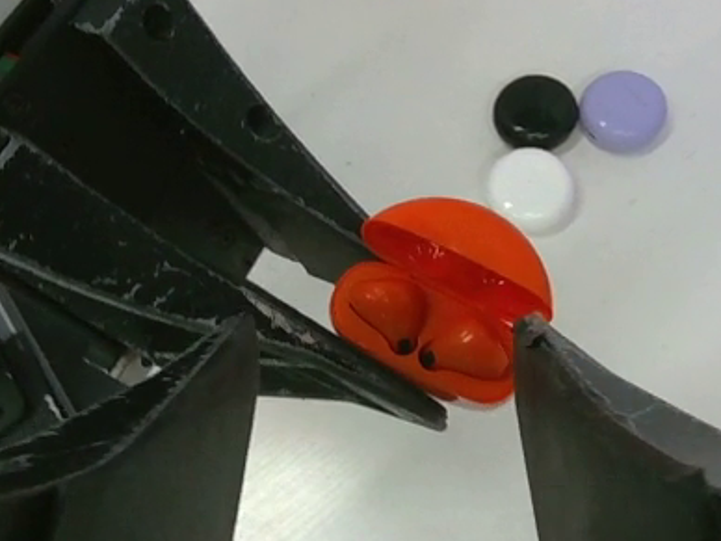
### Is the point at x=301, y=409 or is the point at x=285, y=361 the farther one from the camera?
My answer is the point at x=301, y=409.

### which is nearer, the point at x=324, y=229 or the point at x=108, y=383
Closer: the point at x=324, y=229

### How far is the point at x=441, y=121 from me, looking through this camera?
It's 43.7 centimetres away.

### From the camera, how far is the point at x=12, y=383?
Maybe 40.9 centimetres.

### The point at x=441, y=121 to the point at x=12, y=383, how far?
About 28.7 centimetres, straight-line.

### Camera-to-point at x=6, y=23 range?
It's about 15.2 centimetres away.

